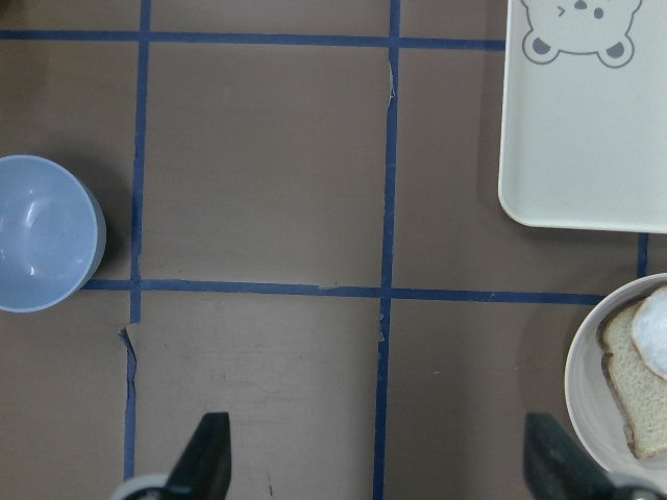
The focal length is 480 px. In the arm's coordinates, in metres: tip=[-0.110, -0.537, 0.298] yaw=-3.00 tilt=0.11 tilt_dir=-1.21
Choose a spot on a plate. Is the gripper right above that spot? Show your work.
Plate: pixel (596, 417)
Where the gripper would land: (357, 312)
Gap right in the picture ≈ 0.223 m
Gap up in the picture ≈ -0.099 m
Picture right, in the arm's axes = (cos(yaw), sin(yaw)) = (cos(-3.00), sin(-3.00)) = (-0.990, -0.141)
Picture up, in the arm's axes = (-sin(yaw), cos(yaw)) = (0.141, -0.990)
Move = gap right × picture right + gap up × picture up = 0.223 × (-0.990, -0.141) + (-0.099) × (0.141, -0.990) = (-0.235, 0.067) m
Goal = tip + move = (-0.110, -0.537) + (-0.235, 0.067) = (-0.345, -0.470) m
Length of the move = √((-0.235)² + 0.067²) = 0.244 m
Lined up (within 0.02 m)? 0.244 ≥ 0.02, so no
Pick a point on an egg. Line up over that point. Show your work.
Egg: pixel (649, 322)
Where the gripper would land: (357, 312)
Gap right in the picture ≈ 0.263 m
Gap up in the picture ≈ -0.009 m
Picture right, in the arm's axes = (cos(yaw), sin(yaw)) = (cos(-3.00), sin(-3.00)) = (-0.990, -0.141)
Picture up, in the arm's axes = (-sin(yaw), cos(yaw)) = (0.141, -0.990)
Move = gap right × picture right + gap up × picture up = 0.263 × (-0.990, -0.141) + (-0.009) × (0.141, -0.990) = (-0.262, -0.028) m
Goal = tip + move = (-0.110, -0.537) + (-0.262, -0.028) = (-0.372, -0.565) m
Length of the move = √((-0.262)² + (-0.028)²) = 0.263 m
Lined up to begin with (within 0.02 m)? 0.263 ≥ 0.02, so no
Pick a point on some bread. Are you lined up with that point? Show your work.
Bread: pixel (638, 390)
Where the gripper would land: (357, 312)
Gap right in the picture ≈ 0.256 m
Gap up in the picture ≈ -0.072 m
Picture right, in the arm's axes = (cos(yaw), sin(yaw)) = (cos(-3.00), sin(-3.00)) = (-0.990, -0.141)
Picture up, in the arm's axes = (-sin(yaw), cos(yaw)) = (0.141, -0.990)
Move = gap right × picture right + gap up × picture up = 0.256 × (-0.990, -0.141) + (-0.072) × (0.141, -0.990) = (-0.264, 0.035) m
Goal = tip + move = (-0.110, -0.537) + (-0.264, 0.035) = (-0.374, -0.502) m
Length of the move = √((-0.264)² + 0.035²) = 0.266 m
Lined up (within 0.02 m)? 0.266 ≥ 0.02, so no
